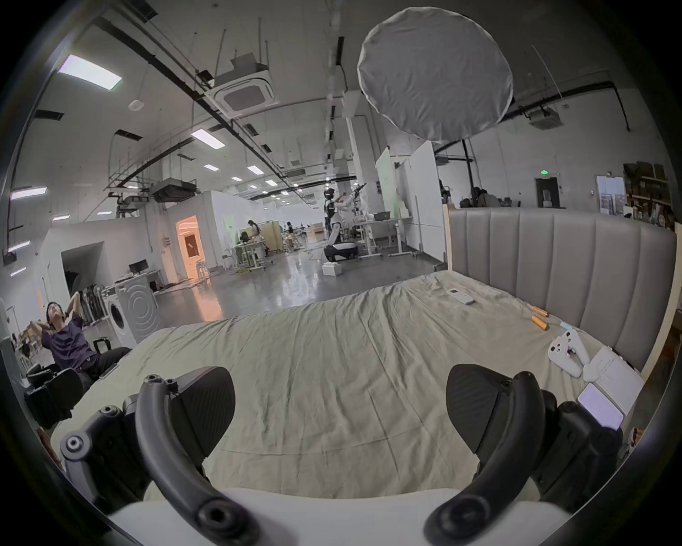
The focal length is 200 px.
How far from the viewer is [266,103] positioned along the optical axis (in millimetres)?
2506

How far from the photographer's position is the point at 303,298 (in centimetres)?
259.4

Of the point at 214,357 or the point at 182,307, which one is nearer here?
the point at 214,357

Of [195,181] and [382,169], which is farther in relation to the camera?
[195,181]

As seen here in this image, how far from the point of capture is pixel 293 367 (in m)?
0.539

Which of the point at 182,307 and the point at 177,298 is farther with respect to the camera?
the point at 177,298

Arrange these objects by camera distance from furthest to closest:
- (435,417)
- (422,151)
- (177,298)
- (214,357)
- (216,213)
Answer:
(216,213) → (177,298) → (422,151) → (214,357) → (435,417)

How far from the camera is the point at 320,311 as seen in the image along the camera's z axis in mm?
890

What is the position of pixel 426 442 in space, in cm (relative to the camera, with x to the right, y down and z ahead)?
(15.2, 30.1, 25.6)

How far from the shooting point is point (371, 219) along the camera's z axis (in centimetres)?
410.0

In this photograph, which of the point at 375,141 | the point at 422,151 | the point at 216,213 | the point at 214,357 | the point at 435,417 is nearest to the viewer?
the point at 435,417

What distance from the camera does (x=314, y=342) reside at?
656 mm

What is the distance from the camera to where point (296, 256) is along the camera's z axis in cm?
588.8

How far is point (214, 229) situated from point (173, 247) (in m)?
1.907

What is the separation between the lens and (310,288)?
2886 mm

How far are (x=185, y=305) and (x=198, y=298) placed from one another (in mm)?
413

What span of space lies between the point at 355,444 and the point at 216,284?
537.5 cm

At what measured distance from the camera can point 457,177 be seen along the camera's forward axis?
711.6 centimetres

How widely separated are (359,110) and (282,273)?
5.460 meters

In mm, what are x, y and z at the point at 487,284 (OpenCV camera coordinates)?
(661, 50, 755)

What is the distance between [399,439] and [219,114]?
5157 mm

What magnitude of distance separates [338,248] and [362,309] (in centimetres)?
332.2

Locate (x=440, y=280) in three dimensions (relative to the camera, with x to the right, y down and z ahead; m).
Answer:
(0.501, 0.039, 0.945)
